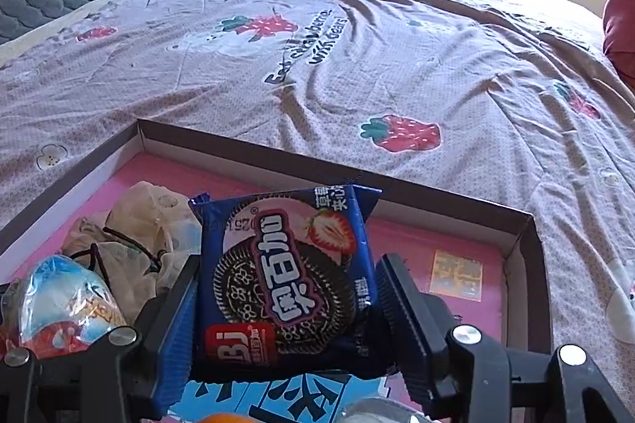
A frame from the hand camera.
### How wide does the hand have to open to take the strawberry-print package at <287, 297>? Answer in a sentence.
I'd say 0.049 m.

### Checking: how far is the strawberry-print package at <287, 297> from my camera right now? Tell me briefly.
0.099 m.

